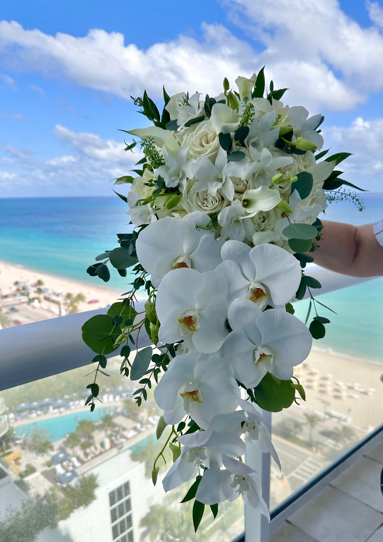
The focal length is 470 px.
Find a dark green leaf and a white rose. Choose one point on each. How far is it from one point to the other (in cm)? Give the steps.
Dark green leaf: pixel (274, 393), depth ≈ 58.7 cm
White rose: pixel (201, 200), depth ≈ 59.4 cm
Difference across the image ≈ 26.0 cm
Depth difference = 59.4 - 58.7 = 0.7 cm
Total distance = sqrt(difference across the image^2 + depth difference^2) = sqrt(26.0^2 + 0.7^2) = 26.0 cm
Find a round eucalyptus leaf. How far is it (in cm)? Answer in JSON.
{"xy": [101, 334], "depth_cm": 69.5}
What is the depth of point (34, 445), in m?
1.008
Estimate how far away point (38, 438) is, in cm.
101.1
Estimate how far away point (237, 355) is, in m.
0.526
